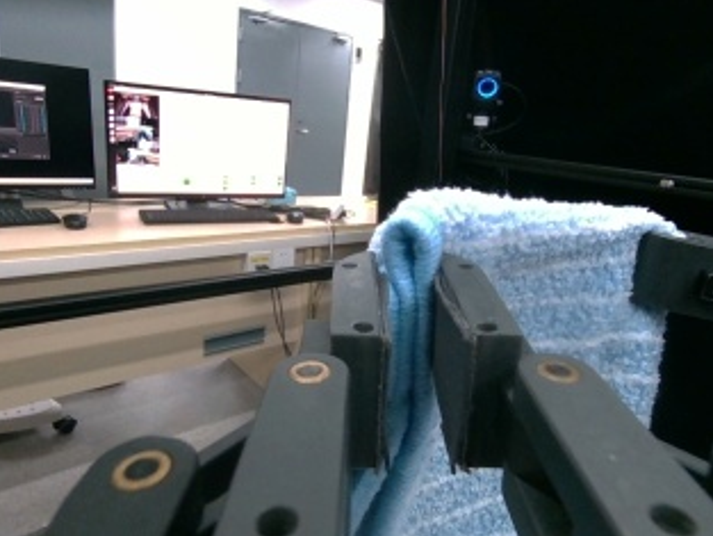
range the desk seen at 96,252 to the point at 648,188 = 4 ft
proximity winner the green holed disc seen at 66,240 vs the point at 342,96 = green holed disc not found
the point at 222,137 to the point at 358,238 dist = 2 ft
